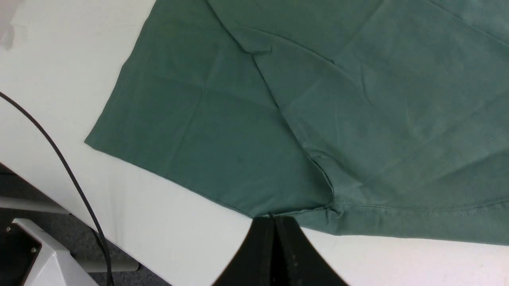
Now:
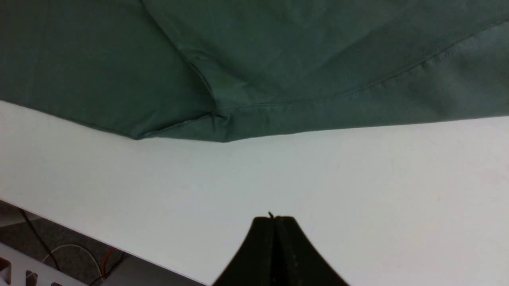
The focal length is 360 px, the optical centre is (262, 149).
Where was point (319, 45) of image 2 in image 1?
[438, 160]
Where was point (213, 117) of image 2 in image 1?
[327, 210]
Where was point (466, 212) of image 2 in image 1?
out of view
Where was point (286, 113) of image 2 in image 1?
[400, 217]
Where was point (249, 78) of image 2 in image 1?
[366, 180]
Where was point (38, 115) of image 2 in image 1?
[171, 185]
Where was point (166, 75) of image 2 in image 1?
[288, 167]
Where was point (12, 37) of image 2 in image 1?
[164, 120]
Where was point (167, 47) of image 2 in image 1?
[293, 144]
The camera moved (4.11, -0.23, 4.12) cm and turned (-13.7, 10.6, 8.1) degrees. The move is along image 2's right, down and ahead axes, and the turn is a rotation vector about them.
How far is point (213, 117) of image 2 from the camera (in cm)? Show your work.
Match in image 1: (327, 210)
Lens distortion: small
With the camera's turn undone = (327, 210) rotated by (13.7, -10.6, -8.1) degrees = (261, 118)
Disparity in x = 261 − 213 = 48 px
Pixels from centre = 261 − 262 = -1 px
Depth = (focal length × move right − pixels from centre × move ahead) ÷ disparity = (360 × 4.11 − (-1) × 4.12) ÷ 48 = (1479.6 − (-4.12)) ÷ 48 = 1483.72 ÷ 48 = 30.9 cm
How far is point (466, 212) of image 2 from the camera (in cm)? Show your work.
Match in image 1: out of view, so can't triangulate
Estimated depth ≈ 25.3 cm
